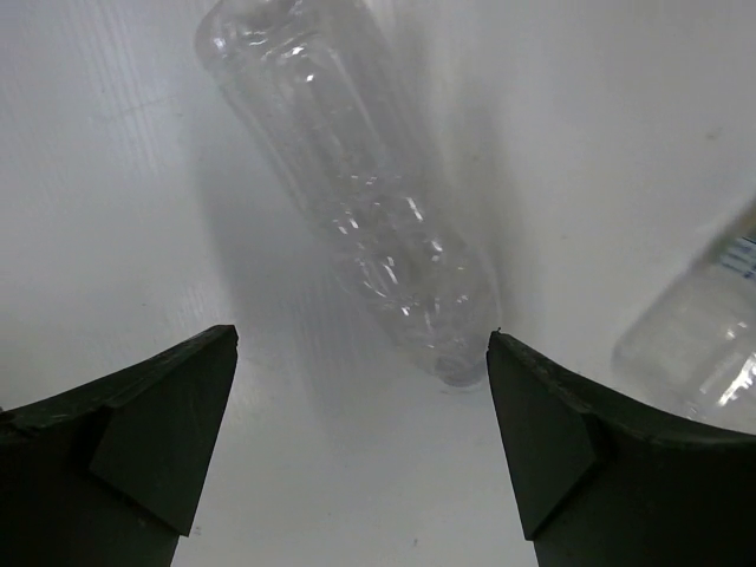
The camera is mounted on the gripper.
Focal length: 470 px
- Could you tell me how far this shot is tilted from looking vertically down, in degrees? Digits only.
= 25
